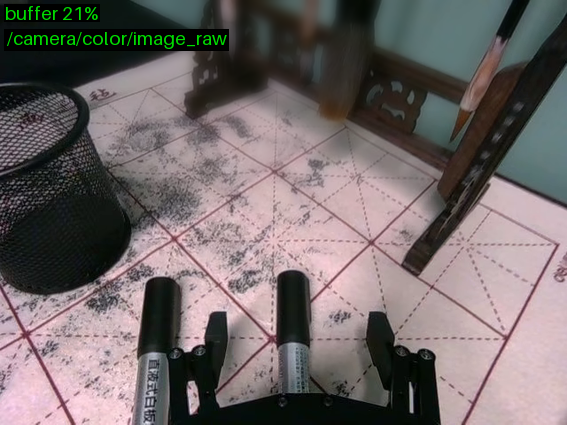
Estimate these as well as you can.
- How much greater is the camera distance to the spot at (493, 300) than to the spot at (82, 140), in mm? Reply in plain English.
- Depth-wise, the spot at (493, 300) exceeds the spot at (82, 140) by 41 millimetres.
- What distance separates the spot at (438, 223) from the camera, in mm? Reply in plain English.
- Seen from the camera, the spot at (438, 223) lies at a depth of 219 millimetres.
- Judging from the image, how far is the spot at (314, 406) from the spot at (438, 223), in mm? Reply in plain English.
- The Euclidean distance from the spot at (314, 406) to the spot at (438, 223) measures 154 millimetres.
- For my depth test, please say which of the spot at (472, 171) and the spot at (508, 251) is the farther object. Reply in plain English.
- When the spot at (472, 171) and the spot at (508, 251) are compared by camera distance, the farther is the spot at (508, 251).
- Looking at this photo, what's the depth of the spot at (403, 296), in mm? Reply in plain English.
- The spot at (403, 296) lies at roughly 225 millimetres from the camera.
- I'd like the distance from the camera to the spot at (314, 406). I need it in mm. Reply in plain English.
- The distance between the lens and the spot at (314, 406) is 105 millimetres.
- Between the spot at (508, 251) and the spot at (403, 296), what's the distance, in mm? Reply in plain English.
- The actual distance between the spot at (508, 251) and the spot at (403, 296) is close to 94 millimetres.
